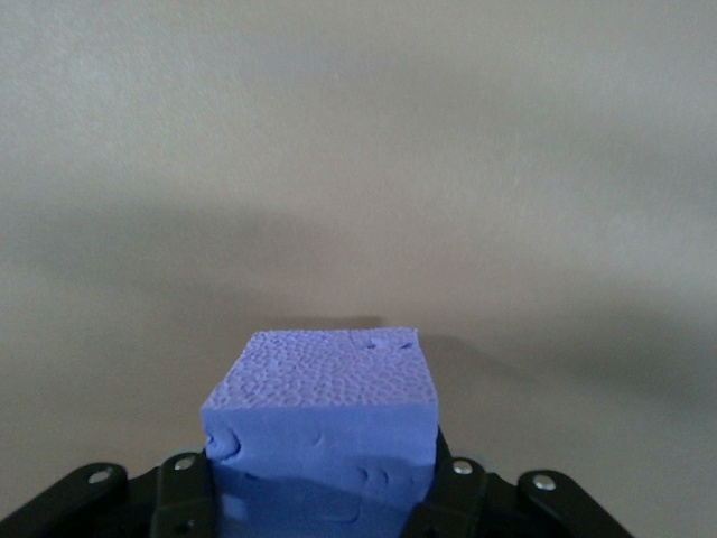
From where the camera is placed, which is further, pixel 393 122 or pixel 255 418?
pixel 393 122

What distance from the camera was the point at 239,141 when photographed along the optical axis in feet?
0.586

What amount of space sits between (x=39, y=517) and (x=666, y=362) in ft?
0.747

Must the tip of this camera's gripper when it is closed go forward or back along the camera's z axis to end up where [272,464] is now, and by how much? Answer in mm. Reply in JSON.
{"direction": "back", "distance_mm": 53}

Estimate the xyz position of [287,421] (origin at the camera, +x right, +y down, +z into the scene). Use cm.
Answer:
(-1.9, 3.7, 10.9)

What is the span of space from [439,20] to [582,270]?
11.9 cm

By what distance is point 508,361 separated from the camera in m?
0.192

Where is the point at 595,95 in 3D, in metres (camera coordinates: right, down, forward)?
(0.095, -0.072, 0.175)

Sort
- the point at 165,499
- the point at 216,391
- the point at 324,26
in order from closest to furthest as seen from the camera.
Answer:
the point at 165,499 < the point at 216,391 < the point at 324,26

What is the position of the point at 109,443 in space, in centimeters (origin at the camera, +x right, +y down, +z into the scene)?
(-11.7, 7.9, 19.9)

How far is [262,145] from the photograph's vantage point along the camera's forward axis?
0.586 feet

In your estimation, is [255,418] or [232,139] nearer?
[255,418]

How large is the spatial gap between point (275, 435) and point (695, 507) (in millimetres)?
213

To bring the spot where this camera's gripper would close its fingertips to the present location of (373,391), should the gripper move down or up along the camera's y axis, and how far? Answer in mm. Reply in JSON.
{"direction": "up", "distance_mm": 31}

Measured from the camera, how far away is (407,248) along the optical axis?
0.607ft

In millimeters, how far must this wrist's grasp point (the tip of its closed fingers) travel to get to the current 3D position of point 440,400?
56

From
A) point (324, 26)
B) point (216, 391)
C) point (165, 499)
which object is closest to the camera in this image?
point (165, 499)

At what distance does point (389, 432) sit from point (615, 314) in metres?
0.133

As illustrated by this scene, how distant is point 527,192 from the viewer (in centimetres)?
18.1

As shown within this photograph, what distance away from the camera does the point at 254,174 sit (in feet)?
0.592

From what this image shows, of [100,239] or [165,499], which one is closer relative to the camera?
[165,499]

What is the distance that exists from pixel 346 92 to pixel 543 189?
0.091 metres

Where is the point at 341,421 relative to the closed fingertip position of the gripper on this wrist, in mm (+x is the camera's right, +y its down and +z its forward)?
(5, -25, -56)

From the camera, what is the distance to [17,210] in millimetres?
183

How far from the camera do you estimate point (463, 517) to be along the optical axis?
0.087m

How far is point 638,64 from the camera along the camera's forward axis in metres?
0.173

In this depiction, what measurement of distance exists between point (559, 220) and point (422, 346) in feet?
0.260
